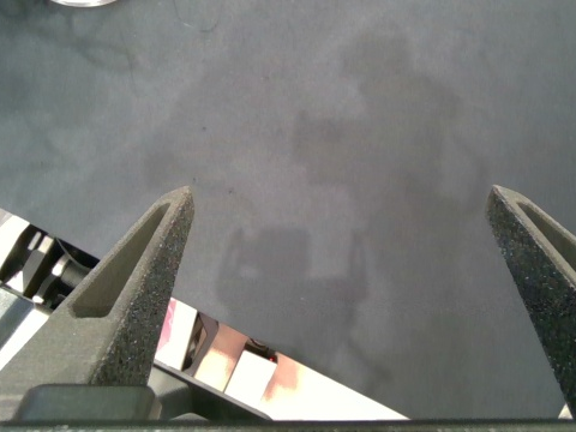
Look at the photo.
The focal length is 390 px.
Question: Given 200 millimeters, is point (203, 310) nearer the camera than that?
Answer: No

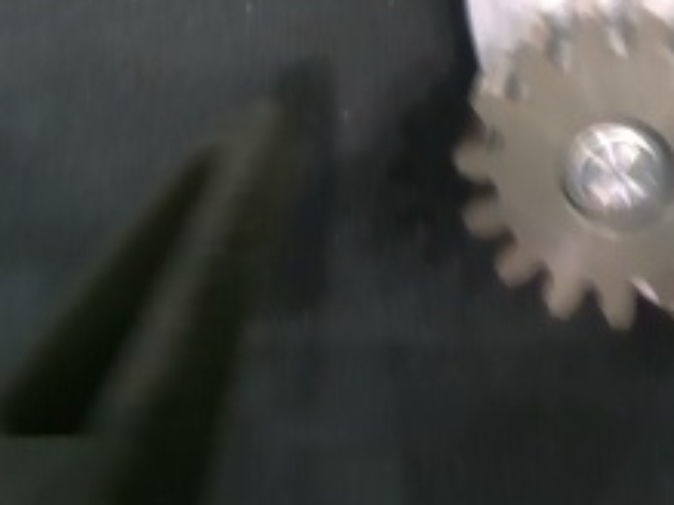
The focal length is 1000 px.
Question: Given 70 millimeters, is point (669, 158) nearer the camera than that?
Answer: No

